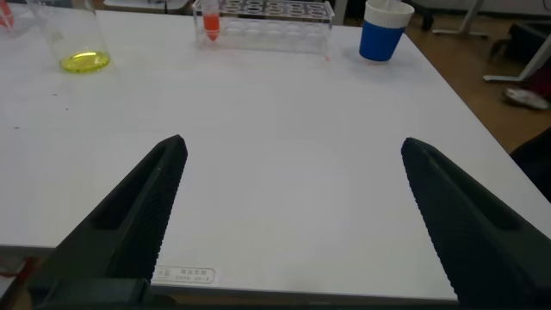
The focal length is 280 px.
camera to pixel (375, 109) distance pls
0.398 m.
So how far is pixel (180, 68) from pixel (218, 31)?
0.106 m.
is pixel (194, 151) further away than 0.15 m from cam
Yes.
What's the range from the camera to pixel (112, 58)?
0.466 m.
Checking: how far is pixel (175, 126) from my camera right now?
0.347 m.
Please tell me the depth of pixel (180, 68) as seen from the camera.
0.453 m.
